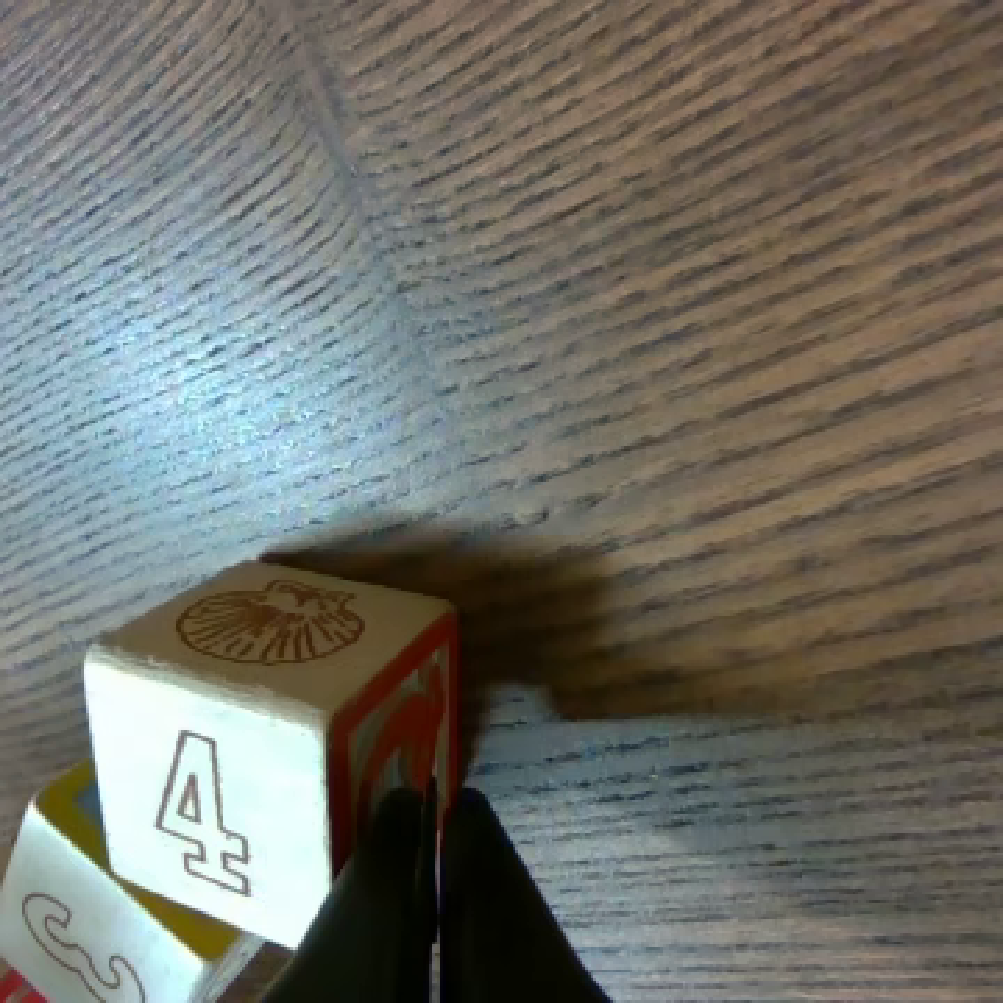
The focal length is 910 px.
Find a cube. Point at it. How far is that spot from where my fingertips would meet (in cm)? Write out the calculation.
Where the fingertips would meet: pixel (435, 830), depth: about 9.5 cm
Cube: pixel (274, 683), depth: about 8.7 cm
Ahead = object depth - fingertip depth = 8.7 - 9.5 = -0.8 cm
Right of the fingertips: about -1.5 cm
Down from the fingertips: about -1.7 cm
Total distance = sqrt(ahead^2 + right^2 + down^2) = sqrt((-0.8)^2 + (-1.5)^2 + (-1.7)^2) = 2.4 cm
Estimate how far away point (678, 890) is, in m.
0.10
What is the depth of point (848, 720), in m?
0.09
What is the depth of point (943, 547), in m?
0.08
